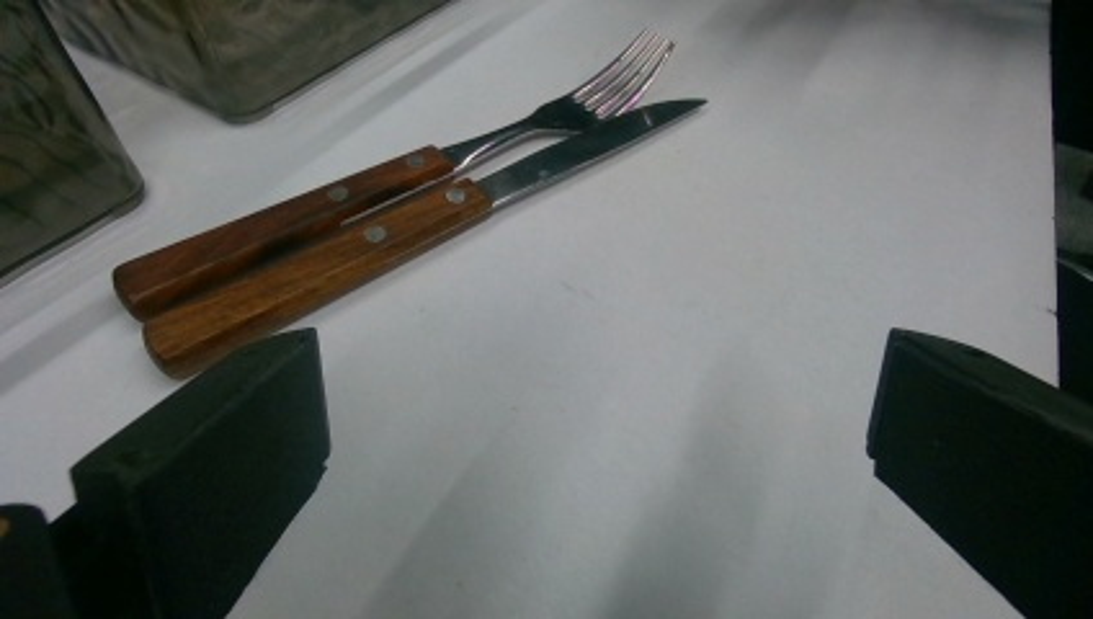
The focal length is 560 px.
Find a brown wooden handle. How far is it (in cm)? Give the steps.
Pixel: (194, 264)
Opposite edges: (118, 298), (451, 164)
Span in the image = sqrt((451 - 118)^2 + (298 - 164)^2) = 359 px
Real span ≈ 9.7 cm
Distance = focal length * real span / span in the image = 560 * 9.7 / 359 = 15.1 cm
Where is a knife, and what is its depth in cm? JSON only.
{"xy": [225, 318], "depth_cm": 13.6}
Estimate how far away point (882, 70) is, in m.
0.26
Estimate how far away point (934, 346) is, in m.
0.07
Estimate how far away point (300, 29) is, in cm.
19.7
